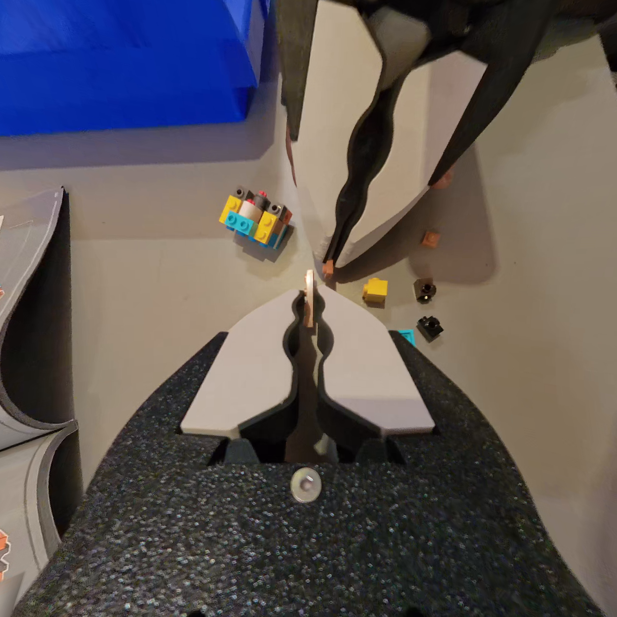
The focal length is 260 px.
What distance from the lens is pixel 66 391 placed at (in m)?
0.154

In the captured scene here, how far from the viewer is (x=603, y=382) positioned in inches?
5.04

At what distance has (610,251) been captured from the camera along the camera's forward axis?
14.2 cm

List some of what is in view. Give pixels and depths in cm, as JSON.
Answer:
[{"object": "grey table", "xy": [140, 300], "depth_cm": 16.4}]

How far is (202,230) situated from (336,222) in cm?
9.8

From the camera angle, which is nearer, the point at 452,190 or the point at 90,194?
the point at 452,190

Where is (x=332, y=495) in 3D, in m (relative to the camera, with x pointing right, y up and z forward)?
(0.004, -0.035, 0.048)

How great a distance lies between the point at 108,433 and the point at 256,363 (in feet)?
0.418

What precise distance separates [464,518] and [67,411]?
0.200 meters

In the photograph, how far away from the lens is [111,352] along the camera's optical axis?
0.157 meters

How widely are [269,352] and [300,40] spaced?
10.8cm

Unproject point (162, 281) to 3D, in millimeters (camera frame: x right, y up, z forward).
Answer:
(-93, 18, 166)

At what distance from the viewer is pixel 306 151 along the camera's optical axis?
0.350 feet

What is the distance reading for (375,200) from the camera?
11.5 cm

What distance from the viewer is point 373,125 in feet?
0.507

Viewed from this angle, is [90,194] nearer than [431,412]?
No

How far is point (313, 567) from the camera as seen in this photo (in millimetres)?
40

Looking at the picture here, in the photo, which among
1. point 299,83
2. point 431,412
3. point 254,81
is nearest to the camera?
point 431,412
